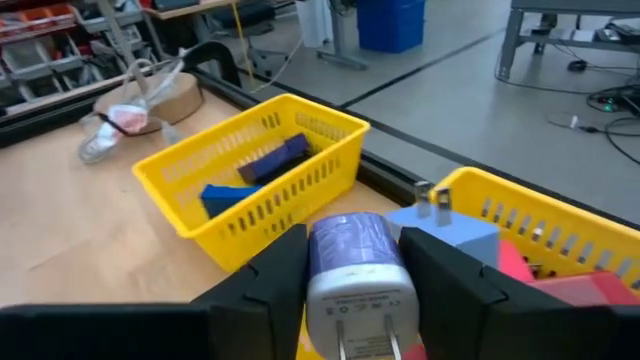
What's the depth to the pale grey plug adapter at (359, 264) (cm)? Use a full sentence.
The pale grey plug adapter at (359, 264) is at a depth of 7.9 cm.
How far from the camera would you say the blue plug at (445, 230) is (cm)? Use a full sentence.
From the viewpoint of this photo, the blue plug at (445, 230) is 13.0 cm away.
Checking: how far is the spot at (525, 181) from the pale grey plug adapter at (359, 264) (cm)? Use a full sentence.
In the real scene, the spot at (525, 181) and the pale grey plug adapter at (359, 264) are separated by 170.6 cm, point to point.
Compare the depth of the spot at (301, 38) and the spot at (496, 143). Which is farther? Use a full sentence.
Of the pair the spot at (301, 38) and the spot at (496, 143), the one farther out is the spot at (301, 38).
Given 270 cm, is the spot at (525, 181) nearer the camera than that?
yes
From where this photo was taken, how far away is the spot at (125, 171) (cm)? Use a full sentence.
The image puts the spot at (125, 171) at a depth of 35.8 cm.
Is the spot at (512, 227) more in the foreground than the spot at (155, 125)?
yes
distance from camera to the spot at (179, 180) (cm)? Use a full sentence.
The distance from the camera to the spot at (179, 180) comes out to 27.2 cm.
